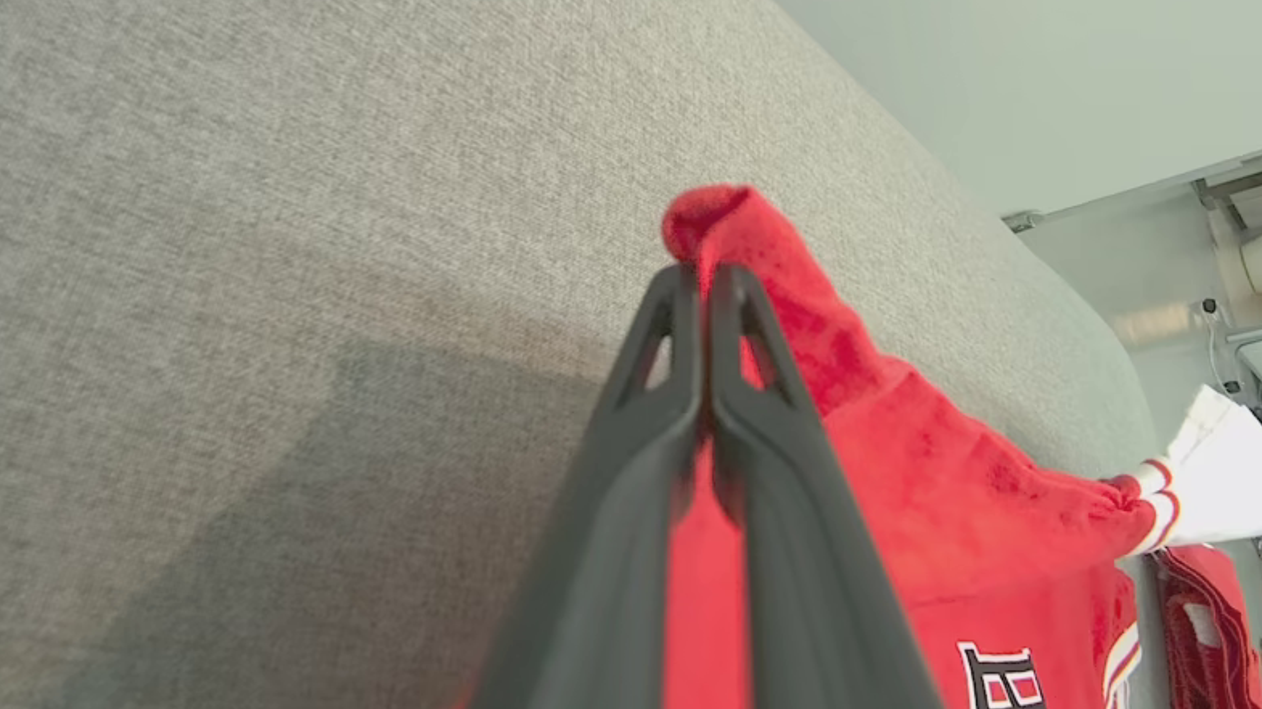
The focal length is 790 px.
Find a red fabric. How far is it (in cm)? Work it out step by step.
Location: (1216, 671)
Opposite edges: (1173, 696), (1260, 674)
Size in pixels = √((1260 - 1173)² + (696 - 674)²) = 90 px
Real size ≈ 4.6 cm
Depth = focal length × real size / size in pixels = 790 × 4.6 / 90 = 40.4 cm
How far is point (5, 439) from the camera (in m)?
0.108
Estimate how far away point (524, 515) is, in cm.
16.4
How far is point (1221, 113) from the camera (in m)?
0.765
